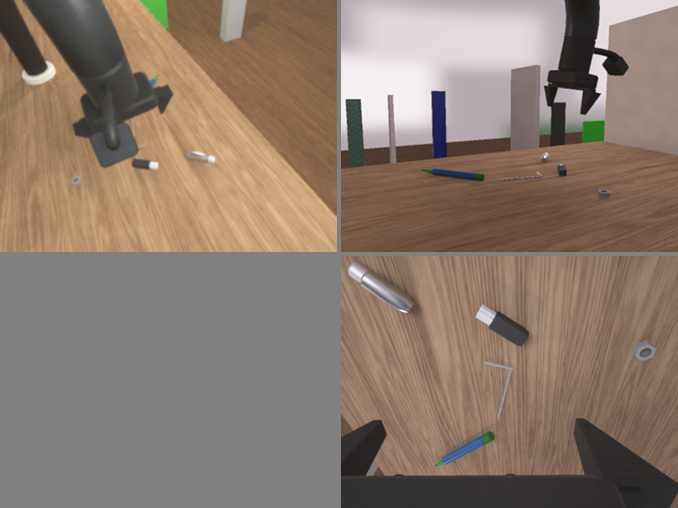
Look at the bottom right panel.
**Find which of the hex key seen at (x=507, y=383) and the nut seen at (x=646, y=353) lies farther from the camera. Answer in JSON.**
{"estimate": "hex key"}

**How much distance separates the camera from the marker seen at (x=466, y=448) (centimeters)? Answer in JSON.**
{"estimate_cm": 34.6}

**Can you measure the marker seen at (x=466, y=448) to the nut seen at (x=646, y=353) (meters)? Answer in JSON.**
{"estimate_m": 0.261}

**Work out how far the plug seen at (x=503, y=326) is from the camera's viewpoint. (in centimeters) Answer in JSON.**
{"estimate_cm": 21.5}

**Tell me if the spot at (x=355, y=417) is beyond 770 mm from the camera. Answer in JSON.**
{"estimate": false}

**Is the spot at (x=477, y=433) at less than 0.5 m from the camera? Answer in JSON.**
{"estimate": true}

